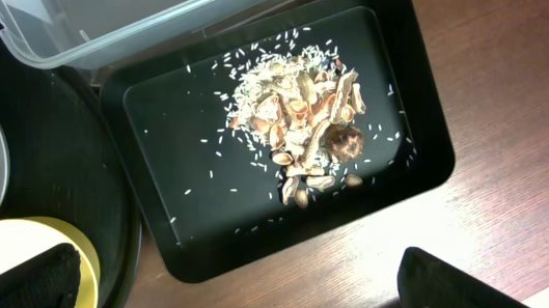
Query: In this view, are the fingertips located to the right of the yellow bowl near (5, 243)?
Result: yes
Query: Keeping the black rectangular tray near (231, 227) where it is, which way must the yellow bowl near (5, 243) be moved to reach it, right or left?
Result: right
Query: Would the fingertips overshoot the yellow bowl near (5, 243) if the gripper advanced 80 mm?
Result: no
